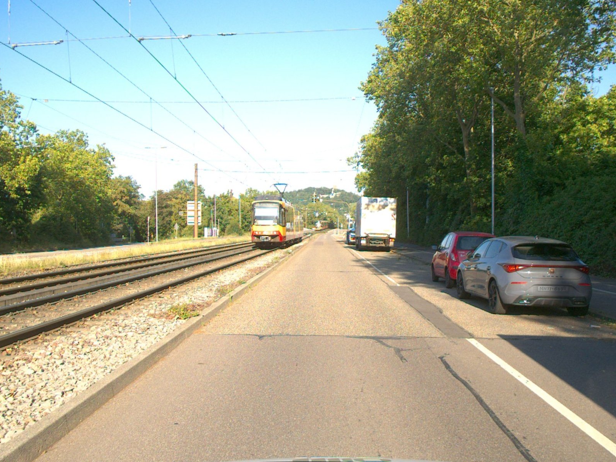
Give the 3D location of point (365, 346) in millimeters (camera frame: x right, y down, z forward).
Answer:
(766, 1461, 8244)

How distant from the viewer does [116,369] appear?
20.2 ft

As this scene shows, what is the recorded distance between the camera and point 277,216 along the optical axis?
148 ft

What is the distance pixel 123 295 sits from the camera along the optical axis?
45.1 feet

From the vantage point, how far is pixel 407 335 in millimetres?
9112

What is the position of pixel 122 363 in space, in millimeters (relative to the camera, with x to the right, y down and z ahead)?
(-1934, 1318, 6497)

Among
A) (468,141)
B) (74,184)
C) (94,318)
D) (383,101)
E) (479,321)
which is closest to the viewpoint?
(94,318)

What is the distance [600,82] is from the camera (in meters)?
28.3

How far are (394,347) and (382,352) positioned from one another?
346 mm

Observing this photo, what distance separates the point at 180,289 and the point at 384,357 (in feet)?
27.7

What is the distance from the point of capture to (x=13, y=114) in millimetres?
47716

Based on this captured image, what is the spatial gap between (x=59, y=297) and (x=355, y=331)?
6426 mm

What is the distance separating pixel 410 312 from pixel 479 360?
4.38 meters

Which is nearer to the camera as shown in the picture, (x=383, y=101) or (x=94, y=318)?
(x=94, y=318)

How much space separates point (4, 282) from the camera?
1624 centimetres

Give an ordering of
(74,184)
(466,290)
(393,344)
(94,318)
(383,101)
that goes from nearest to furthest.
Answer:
(393,344)
(94,318)
(466,290)
(383,101)
(74,184)

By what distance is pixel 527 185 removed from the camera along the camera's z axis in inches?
1107

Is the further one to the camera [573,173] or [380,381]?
[573,173]

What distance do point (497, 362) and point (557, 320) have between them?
4326 millimetres

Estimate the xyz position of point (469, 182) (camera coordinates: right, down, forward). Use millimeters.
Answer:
(10110, -2917, 38900)

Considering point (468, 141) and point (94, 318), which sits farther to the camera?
point (468, 141)

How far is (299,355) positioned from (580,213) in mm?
17529

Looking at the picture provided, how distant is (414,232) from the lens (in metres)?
63.6
